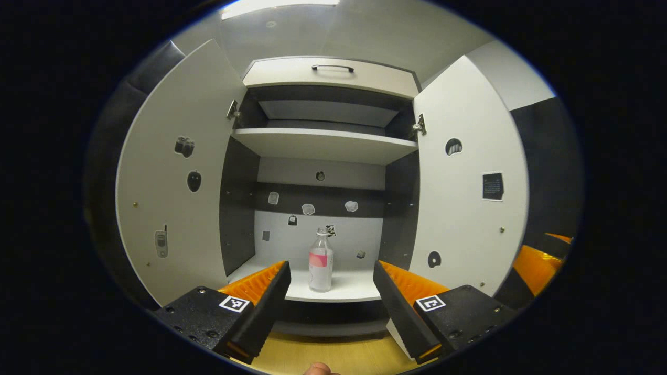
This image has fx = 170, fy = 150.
the cabinet at 323,144 depth (from camera) (inches) ... 17.4
depth at the surface at 461,120 (inches) ... 8.5
the surface at 289,157 camera depth (inches) ... 23.7
the surface at 207,245 observed depth (inches) ... 9.8
depth to the surface at 462,161 (inches) ... 8.8
closer: the surface at 366,188 or the surface at 325,102 ... surface at 325,102
range to the surface at 326,211 (inches) ... 23.6
